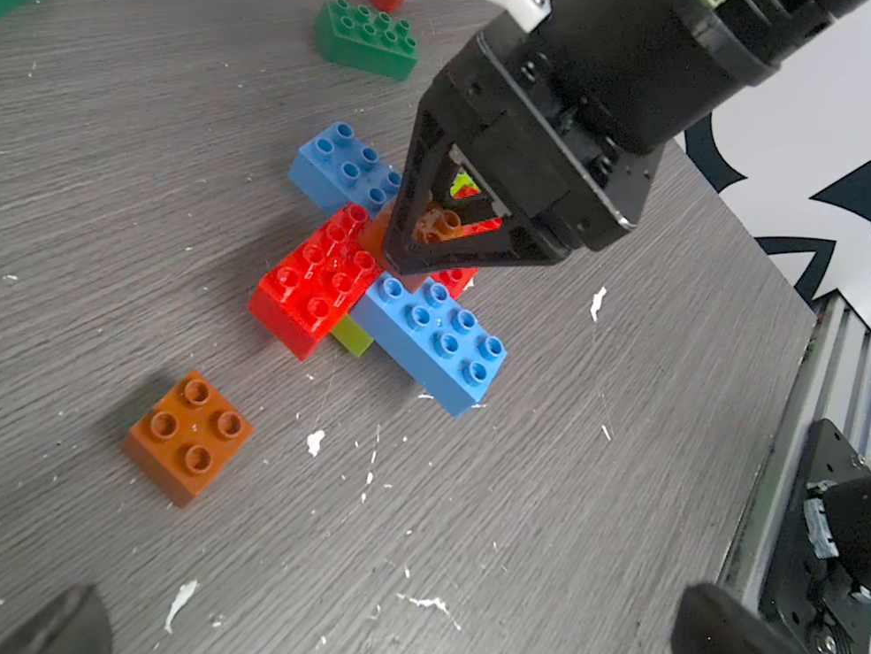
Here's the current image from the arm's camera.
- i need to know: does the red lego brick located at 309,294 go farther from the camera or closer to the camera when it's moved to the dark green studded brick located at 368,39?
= farther
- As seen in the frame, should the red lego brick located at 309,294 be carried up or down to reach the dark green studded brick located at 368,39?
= up
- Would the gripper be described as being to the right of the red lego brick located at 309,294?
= yep
